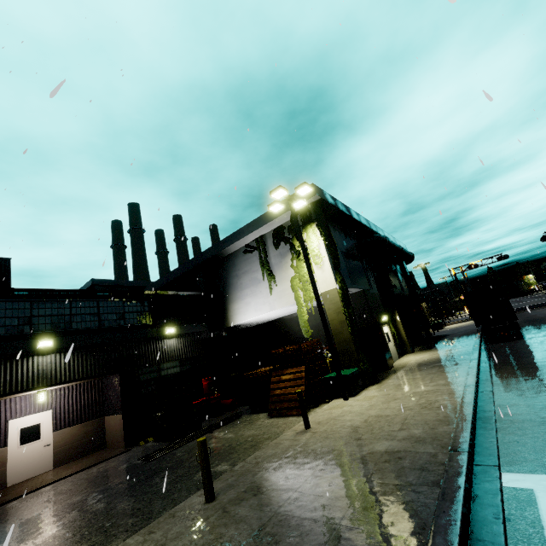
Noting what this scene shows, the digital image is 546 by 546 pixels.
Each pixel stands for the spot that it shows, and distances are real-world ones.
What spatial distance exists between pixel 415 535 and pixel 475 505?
130cm

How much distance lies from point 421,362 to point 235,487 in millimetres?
13866

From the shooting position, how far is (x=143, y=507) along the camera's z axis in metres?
6.56

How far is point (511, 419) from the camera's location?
6.74 metres

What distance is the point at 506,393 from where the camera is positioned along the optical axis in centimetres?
853

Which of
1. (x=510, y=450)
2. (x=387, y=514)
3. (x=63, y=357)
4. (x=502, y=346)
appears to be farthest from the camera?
(x=502, y=346)

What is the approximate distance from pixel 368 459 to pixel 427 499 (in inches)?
72.2

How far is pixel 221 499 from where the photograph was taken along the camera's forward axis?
5715mm

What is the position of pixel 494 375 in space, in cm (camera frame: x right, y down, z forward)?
(871, 405, 1074)

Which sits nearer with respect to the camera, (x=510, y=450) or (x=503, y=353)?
(x=510, y=450)

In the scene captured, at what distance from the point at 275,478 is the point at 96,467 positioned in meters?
9.40

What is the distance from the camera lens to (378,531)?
377 centimetres

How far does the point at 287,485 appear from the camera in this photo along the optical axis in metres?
5.62

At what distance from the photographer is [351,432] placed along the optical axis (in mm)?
7660

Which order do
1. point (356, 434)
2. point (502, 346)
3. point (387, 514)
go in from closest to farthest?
point (387, 514), point (356, 434), point (502, 346)

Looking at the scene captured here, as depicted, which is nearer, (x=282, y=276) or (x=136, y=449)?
(x=136, y=449)

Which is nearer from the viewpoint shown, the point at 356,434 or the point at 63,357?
the point at 356,434

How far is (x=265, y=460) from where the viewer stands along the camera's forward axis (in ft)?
23.6

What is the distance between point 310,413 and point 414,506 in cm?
760

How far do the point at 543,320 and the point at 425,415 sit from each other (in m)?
24.8

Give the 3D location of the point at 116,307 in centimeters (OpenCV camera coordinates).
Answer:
(-847, 187, 1477)

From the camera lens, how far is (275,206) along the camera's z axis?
1424 cm

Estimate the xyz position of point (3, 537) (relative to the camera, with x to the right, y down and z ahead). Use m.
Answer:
(-6.69, 6.57, 6.79)
